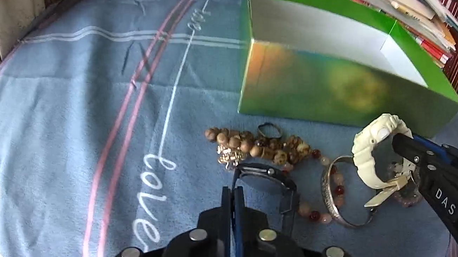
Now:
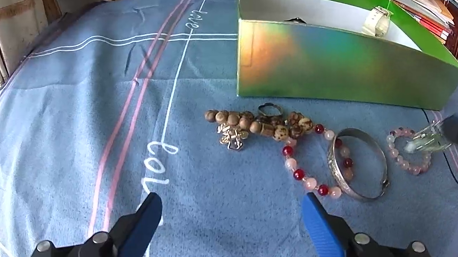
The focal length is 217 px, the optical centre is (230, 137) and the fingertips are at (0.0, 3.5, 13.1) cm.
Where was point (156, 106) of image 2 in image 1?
[153, 115]
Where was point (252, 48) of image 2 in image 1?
[260, 70]
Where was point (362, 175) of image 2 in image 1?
[352, 202]
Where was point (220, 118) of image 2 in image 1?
[222, 139]
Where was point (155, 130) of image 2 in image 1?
[152, 141]
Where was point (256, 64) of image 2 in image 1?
[261, 85]
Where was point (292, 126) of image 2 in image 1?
[291, 152]
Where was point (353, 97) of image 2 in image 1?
[351, 121]
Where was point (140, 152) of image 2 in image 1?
[137, 164]
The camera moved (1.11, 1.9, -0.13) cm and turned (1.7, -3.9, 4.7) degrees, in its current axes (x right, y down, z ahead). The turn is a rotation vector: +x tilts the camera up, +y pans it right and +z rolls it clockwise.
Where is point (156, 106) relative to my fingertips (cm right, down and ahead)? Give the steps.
In image 1: (153, 115)
Lens distortion: small
Without the rotation = (153, 115) rotated by (-1.7, 3.9, -4.7) degrees = (168, 128)
Shift in y = 128 - 106 = 22 px
Pixels from centre = 128 - 137 = -9 px
Depth = (focal length * move down - pixels from centre * move ahead) / shift = (217 * 1.9 - (-9) * (-0.13)) / 22 = (412.3 - 1.17) / 22 = 411.13 / 22 = 18.7 cm
Right of the camera ≈ -6.7 cm
Down from the camera ≈ -2.8 cm
From the fingertips = (right, down, depth) - fingertips = (-6.7, -2.8, 18.7) - (0.0, 3.5, 13.1) = (-6.7, -6.3, 5.6) cm
Would the fingertips close on that exact spot? no
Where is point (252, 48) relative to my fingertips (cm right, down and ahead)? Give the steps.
In image 1: (260, 70)
Lens distortion: too large to triangulate
Depth by eye ≈ 14.4 cm
Right of the camera ≈ 1.5 cm
Down from the camera ≈ -6.3 cm
From the fingertips = (right, down, depth) - fingertips = (1.5, -6.3, 14.4) - (0.0, 3.5, 13.1) = (1.5, -9.8, 1.3) cm
Would the fingertips close on that exact spot? no
